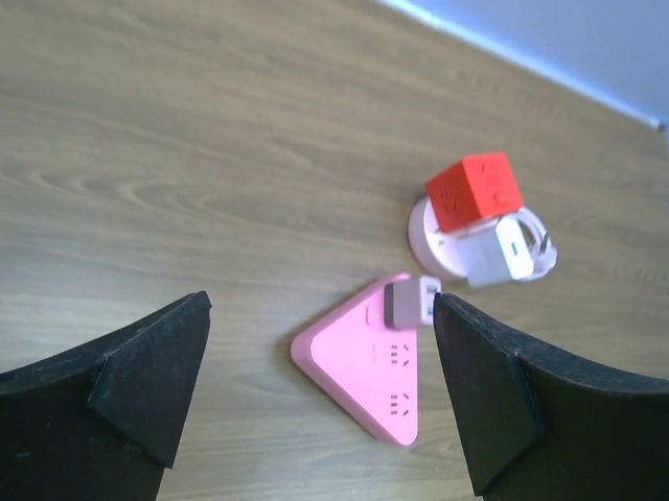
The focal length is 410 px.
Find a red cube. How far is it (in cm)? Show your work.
Position in the image: (475, 190)
Endpoints: (432, 203), (513, 176)
Apparent size = sqrt((513 - 432)**2 + (203 - 176)**2) = 85 px
Actual size ~ 8.1 cm
Depth = focal length * actual size / apparent size = 410 * 8.1 / 85 = 39.1 cm
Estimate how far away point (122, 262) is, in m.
0.314
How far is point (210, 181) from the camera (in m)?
0.359
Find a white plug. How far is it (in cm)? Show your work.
Position in the image: (410, 297)
Endpoints: (412, 278), (412, 328)
Apparent size = 328 - 278 = 50 px
Actual size ~ 4.1 cm
Depth = focal length * actual size / apparent size = 410 * 4.1 / 50 = 33.6 cm
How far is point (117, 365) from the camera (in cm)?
8.9
